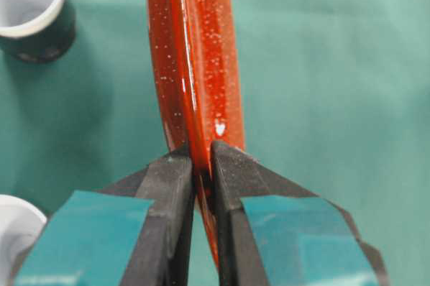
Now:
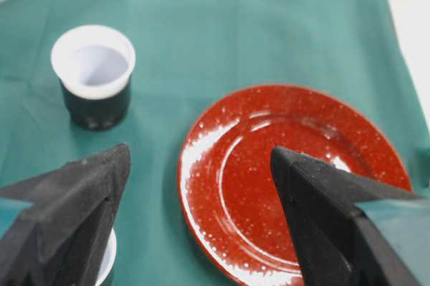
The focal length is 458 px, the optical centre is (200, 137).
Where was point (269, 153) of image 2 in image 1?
hidden
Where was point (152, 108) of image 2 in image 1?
[108, 25]
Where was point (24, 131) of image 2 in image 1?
out of view
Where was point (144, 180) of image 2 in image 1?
[106, 126]
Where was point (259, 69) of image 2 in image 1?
out of view
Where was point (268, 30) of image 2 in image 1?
out of view
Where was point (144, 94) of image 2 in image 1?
[96, 6]
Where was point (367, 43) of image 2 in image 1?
out of view
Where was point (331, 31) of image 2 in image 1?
out of view
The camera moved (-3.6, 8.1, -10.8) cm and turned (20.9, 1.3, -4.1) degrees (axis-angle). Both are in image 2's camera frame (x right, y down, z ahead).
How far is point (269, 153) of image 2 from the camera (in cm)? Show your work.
In image 1: hidden, so can't triangulate
Depth by eye ≈ 52.0 cm
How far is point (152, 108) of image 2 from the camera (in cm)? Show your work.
In image 1: (108, 25)
Lens distortion: small
Without the rotation = (108, 25) rotated by (-20.9, -1.3, 4.1) degrees = (101, 188)
Disparity in y = 188 − 108 = 80 px
Pixels from centre = 188 − 137 = 51 px
Depth = (focal length × move down − pixels from centre × move ahead) ÷ disparity = (458 × 8.1 − 51 × (-10.8)) ÷ 80 = (3709.8 − (-550.8)) ÷ 80 = 4260.6 ÷ 80 = 53.3 cm
